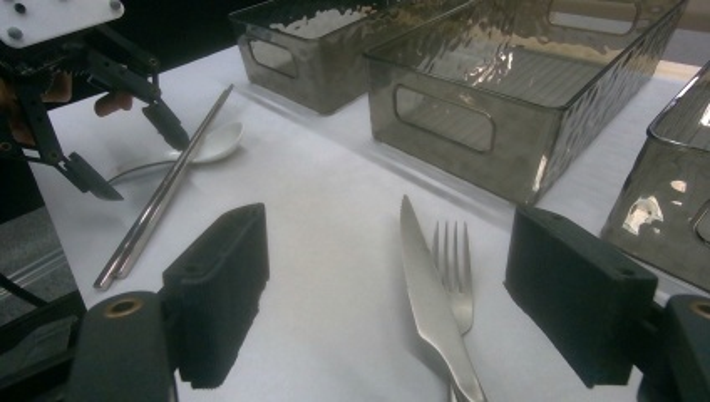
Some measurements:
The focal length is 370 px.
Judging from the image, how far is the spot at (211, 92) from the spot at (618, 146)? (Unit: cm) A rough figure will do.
approx. 42 centimeters
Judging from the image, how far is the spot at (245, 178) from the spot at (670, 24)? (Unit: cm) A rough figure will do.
approx. 38 centimeters
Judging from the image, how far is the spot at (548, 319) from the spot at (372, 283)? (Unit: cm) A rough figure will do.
approx. 14 centimeters
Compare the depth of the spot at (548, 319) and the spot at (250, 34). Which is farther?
the spot at (250, 34)
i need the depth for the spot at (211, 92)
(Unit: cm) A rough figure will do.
approx. 43 centimeters
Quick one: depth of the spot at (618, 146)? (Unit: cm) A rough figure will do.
approx. 29 centimeters
